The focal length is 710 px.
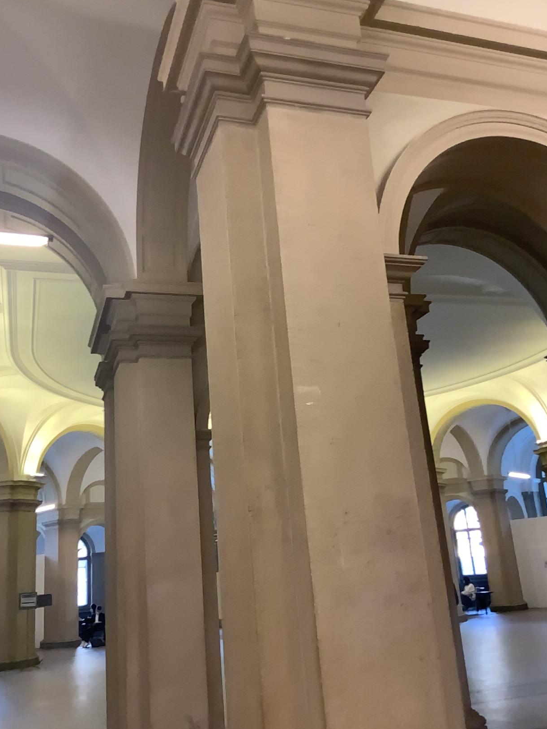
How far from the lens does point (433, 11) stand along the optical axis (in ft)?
13.3

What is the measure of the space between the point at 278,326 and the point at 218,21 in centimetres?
169

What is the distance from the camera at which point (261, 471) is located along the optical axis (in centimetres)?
311

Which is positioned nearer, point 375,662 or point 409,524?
point 375,662

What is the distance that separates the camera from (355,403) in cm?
312

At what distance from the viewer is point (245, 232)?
3.49 m

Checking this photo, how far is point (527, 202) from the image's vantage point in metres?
4.70

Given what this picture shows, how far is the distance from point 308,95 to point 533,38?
163cm

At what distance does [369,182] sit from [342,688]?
2.32 m

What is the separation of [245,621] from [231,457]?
76 centimetres

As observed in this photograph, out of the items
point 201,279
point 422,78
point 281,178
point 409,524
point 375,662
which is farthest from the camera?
point 422,78

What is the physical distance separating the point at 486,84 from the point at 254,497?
2.84m

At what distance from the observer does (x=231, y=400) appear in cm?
341

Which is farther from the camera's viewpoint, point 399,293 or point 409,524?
point 399,293

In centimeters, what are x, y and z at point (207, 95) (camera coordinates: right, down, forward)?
(-34, -140, 370)

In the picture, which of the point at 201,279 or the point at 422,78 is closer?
the point at 201,279

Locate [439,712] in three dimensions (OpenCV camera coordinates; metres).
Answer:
(0.66, 1.38, 2.86)

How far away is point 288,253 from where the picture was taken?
130 inches

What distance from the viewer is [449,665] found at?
2.93 m

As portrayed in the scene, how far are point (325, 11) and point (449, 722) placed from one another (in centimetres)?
342

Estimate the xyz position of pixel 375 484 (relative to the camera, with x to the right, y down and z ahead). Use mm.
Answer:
(439, 515, 3077)

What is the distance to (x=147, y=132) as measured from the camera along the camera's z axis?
14.7 ft

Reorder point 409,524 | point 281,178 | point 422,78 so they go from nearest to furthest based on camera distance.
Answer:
point 409,524 → point 281,178 → point 422,78
